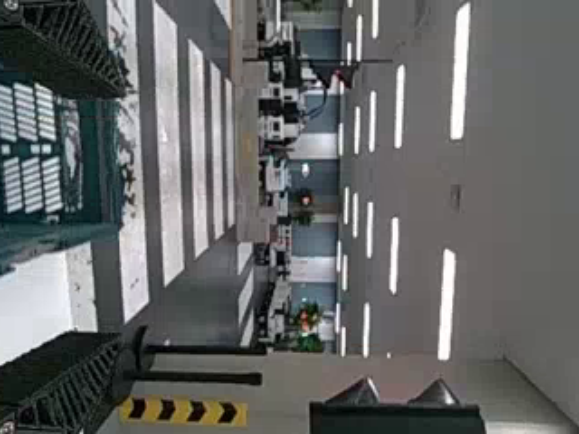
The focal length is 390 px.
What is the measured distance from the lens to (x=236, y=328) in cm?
679.7

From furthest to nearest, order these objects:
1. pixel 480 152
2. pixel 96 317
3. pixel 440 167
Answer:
pixel 440 167 → pixel 480 152 → pixel 96 317

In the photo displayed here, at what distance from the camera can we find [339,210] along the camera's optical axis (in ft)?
42.48

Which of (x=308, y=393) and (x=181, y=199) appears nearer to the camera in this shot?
(x=308, y=393)

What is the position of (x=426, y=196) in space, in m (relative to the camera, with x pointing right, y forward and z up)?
(1.715, 5.031, 0.263)

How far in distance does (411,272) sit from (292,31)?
6.20 meters

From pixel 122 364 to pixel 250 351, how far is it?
2.780 feet

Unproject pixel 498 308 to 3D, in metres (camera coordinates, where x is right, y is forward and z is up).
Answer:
(1.666, 3.203, -0.732)

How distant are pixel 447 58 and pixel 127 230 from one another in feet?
12.47

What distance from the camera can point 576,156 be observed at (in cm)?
231.8

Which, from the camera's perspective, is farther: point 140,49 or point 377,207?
point 377,207

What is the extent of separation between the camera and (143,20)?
2.71m

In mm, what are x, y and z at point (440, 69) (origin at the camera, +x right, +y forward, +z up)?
(1722, 4546, 1691)

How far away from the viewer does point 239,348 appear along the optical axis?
2.76m

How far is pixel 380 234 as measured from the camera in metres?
7.64

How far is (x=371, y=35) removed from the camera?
27.900ft

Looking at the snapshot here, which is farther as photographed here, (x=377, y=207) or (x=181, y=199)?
(x=377, y=207)

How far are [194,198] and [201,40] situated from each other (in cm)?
178.7

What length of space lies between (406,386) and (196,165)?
2855 millimetres

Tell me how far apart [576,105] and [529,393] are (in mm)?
1818

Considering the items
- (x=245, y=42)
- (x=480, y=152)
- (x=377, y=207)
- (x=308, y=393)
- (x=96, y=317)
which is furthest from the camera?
(x=377, y=207)

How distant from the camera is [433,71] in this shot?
4.82 m

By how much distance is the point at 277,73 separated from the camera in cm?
881.6
